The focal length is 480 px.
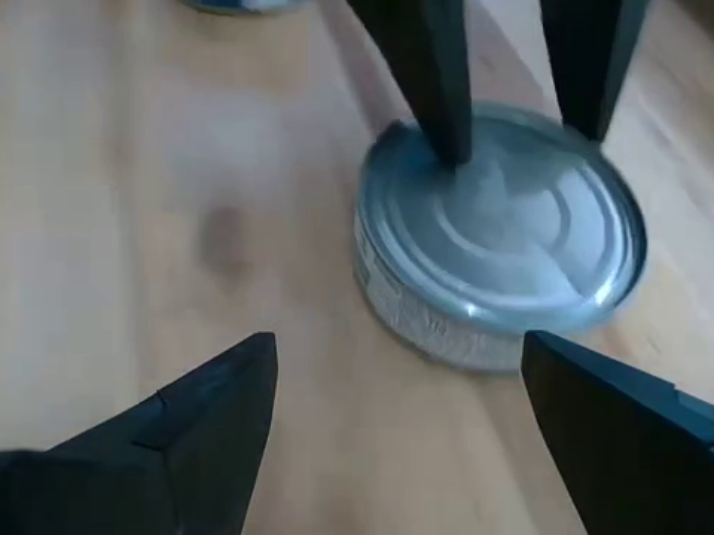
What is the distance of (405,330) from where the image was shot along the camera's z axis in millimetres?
142

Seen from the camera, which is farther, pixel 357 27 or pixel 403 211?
pixel 357 27

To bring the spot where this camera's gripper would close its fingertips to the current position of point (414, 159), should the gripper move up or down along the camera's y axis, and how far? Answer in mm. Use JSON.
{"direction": "up", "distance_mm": 52}

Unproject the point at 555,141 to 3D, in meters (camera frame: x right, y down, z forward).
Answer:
(0.065, -0.041, 0.156)

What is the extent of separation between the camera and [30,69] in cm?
19.8

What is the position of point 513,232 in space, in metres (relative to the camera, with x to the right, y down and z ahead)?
(0.045, -0.010, 0.138)

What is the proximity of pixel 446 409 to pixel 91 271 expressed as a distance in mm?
119

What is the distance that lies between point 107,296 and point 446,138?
11.5cm

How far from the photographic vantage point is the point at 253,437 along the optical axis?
0.090 m

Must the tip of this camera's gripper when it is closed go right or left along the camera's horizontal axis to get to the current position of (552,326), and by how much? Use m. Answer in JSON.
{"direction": "right", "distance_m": 0.041}

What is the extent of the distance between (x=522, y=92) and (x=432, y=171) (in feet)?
0.339

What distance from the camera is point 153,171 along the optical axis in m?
0.177

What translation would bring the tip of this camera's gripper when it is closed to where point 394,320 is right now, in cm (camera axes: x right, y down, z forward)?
(0.0, -0.3, 3.5)

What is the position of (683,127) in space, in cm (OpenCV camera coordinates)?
(15.1, -6.5, 22.0)

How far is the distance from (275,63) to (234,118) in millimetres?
39

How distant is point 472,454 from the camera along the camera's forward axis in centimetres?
13.6

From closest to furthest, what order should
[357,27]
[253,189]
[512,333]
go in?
[512,333]
[253,189]
[357,27]

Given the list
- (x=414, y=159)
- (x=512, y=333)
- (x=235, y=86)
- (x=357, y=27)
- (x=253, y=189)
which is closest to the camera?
(x=512, y=333)

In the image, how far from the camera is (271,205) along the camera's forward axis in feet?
0.571

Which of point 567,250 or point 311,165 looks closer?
point 567,250

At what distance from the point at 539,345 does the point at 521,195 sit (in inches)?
2.39

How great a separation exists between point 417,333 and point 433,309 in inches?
0.56

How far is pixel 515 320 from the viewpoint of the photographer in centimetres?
12.7

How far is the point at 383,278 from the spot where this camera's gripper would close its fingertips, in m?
0.032

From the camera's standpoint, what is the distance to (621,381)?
7.8 cm

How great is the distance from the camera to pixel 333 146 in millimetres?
192

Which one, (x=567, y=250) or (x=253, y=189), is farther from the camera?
(x=253, y=189)
